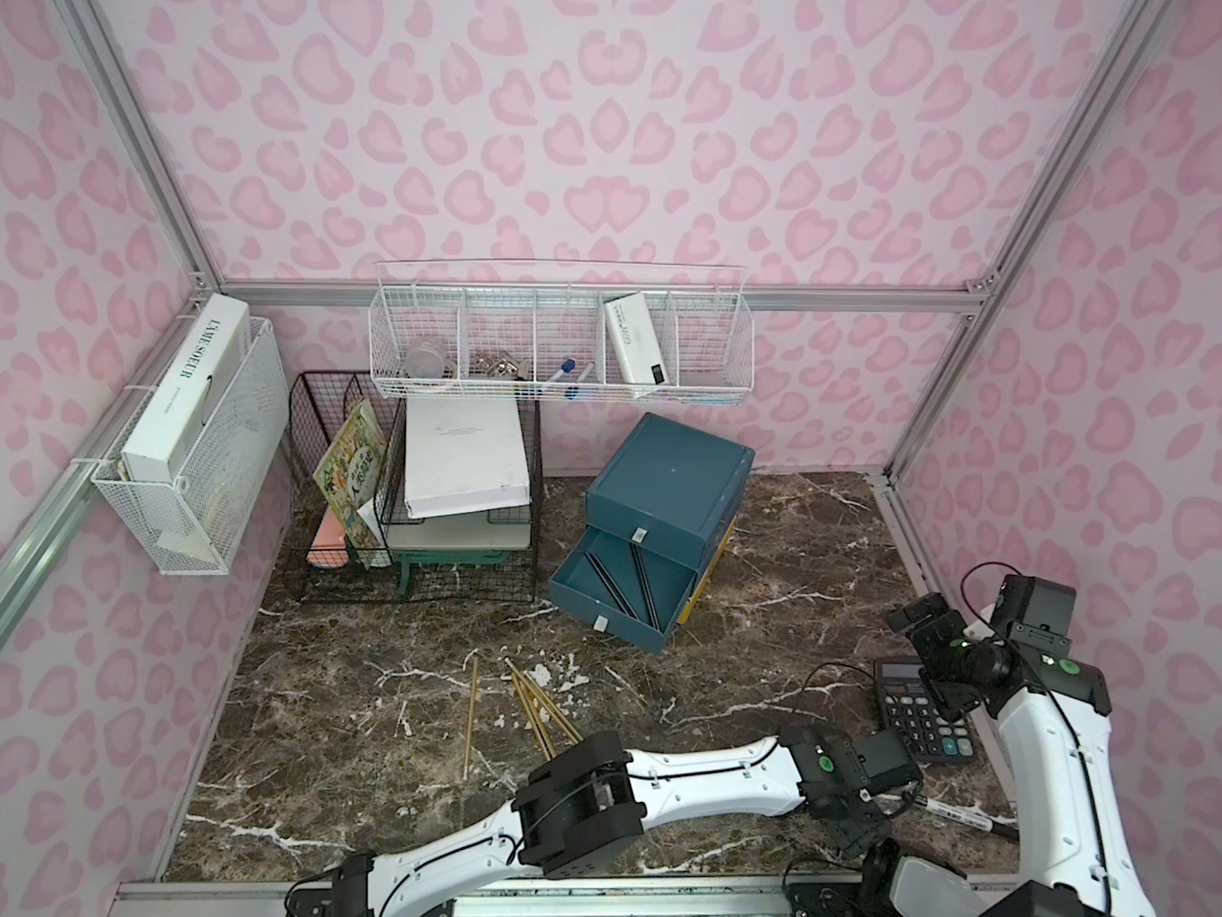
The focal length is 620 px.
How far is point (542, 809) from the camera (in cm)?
58.5
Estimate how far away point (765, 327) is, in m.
1.038
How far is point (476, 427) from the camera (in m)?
0.956
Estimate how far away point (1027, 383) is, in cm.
93.5
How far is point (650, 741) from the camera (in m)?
0.890
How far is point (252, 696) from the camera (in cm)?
94.7
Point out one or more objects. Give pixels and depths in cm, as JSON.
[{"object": "black pencils in drawer", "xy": [617, 596], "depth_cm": 95.1}, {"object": "colorful picture book", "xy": [348, 475], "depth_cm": 100.0}, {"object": "white small box", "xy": [629, 316], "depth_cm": 92.6}, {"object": "black wire file rack", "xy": [393, 498], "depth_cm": 94.9}, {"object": "green stool frame", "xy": [404, 558], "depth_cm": 97.7}, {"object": "white paper stack", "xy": [465, 458], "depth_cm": 90.7}]
